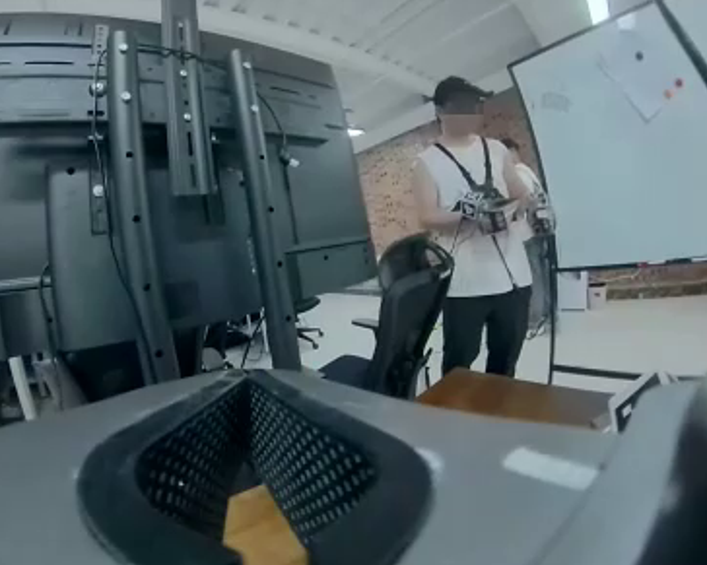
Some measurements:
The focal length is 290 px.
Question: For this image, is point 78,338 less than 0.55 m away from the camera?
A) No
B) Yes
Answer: B

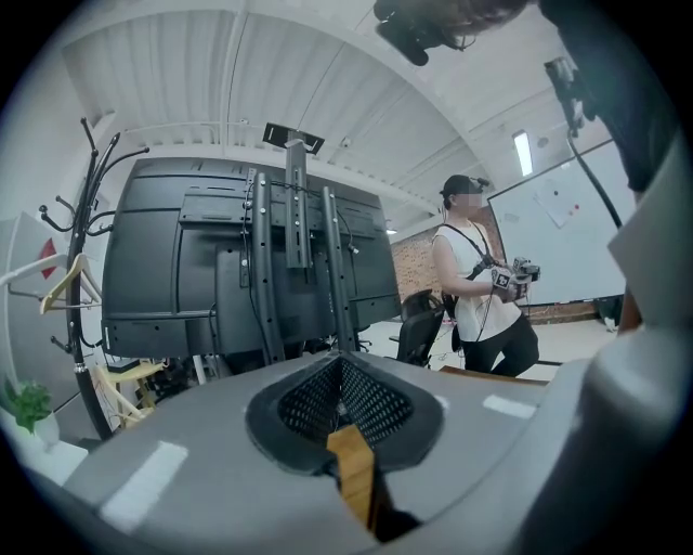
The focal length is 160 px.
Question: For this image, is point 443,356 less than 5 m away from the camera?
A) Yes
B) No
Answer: A

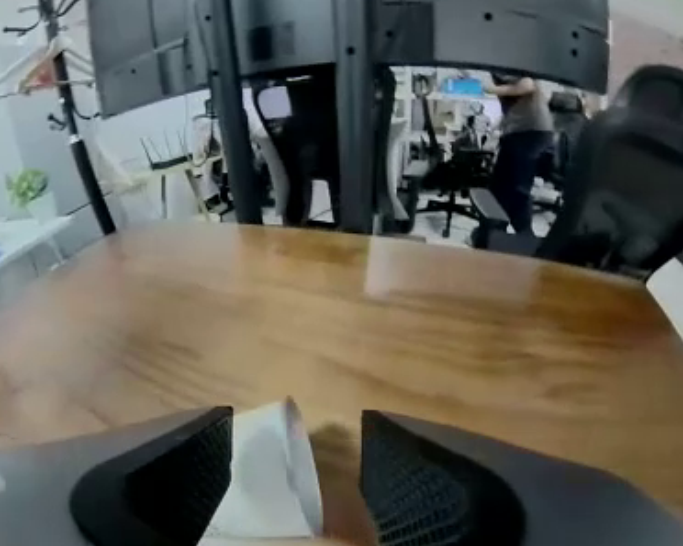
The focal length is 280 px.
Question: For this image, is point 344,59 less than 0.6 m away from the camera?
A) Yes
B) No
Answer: A

